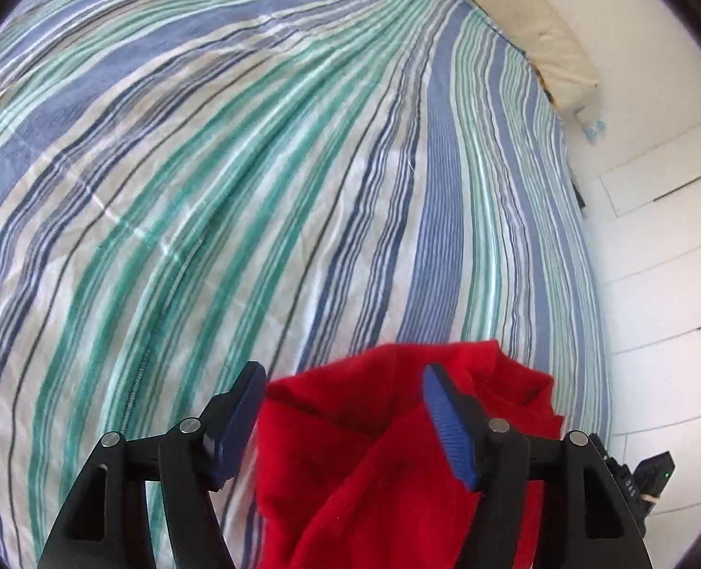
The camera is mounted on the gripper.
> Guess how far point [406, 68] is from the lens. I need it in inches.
14.2 inches
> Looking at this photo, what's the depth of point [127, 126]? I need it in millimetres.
121 millimetres
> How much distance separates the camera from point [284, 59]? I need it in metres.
0.209 metres
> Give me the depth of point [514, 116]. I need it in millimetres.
631 millimetres
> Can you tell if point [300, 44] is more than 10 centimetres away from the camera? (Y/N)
Y
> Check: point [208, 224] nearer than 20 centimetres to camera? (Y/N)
Y
